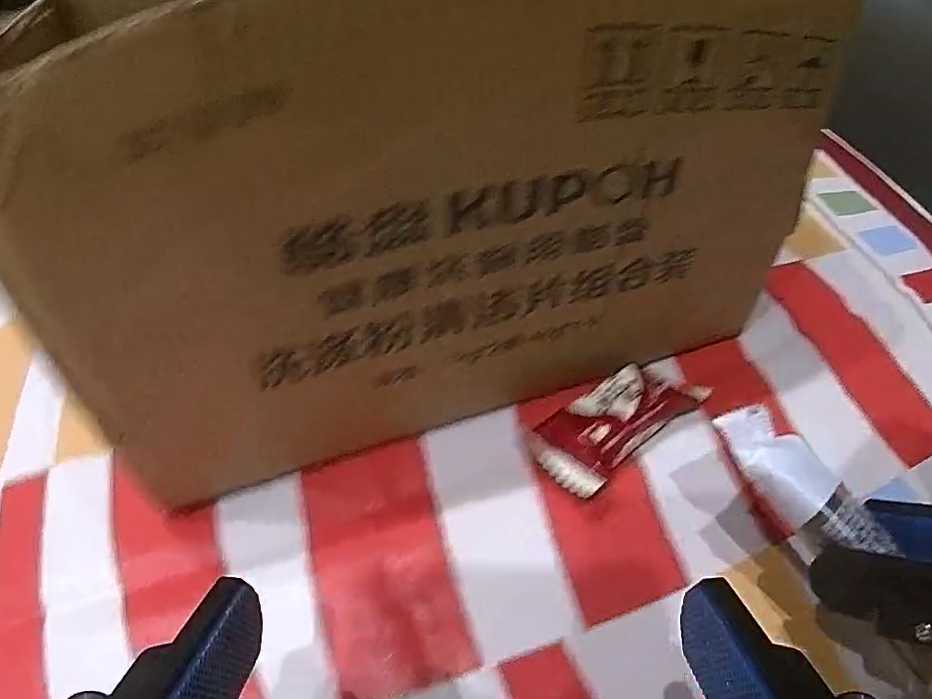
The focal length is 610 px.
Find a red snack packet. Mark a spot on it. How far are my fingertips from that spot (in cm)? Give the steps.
Where the fingertips would meet: at (469, 580), depth ≈ 13.1 cm
Red snack packet: at (613, 422), depth ≈ 19.3 cm
Ahead = object depth - fingertip depth = 19.3 - 13.1 = 6.2 cm
Right of the fingertips ≈ 4.6 cm
Down from the fingertips ≈ -3.4 cm
Distance = √(ahead² + right² + down²) = √(6.2² + 4.6² + (-3.4)²) = 8.4 cm
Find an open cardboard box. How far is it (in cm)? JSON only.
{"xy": [419, 224], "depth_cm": 13.2}
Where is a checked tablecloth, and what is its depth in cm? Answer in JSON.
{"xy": [380, 571], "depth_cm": 17.7}
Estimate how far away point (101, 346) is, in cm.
12.3
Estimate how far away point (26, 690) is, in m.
0.149
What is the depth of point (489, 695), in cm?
15.5
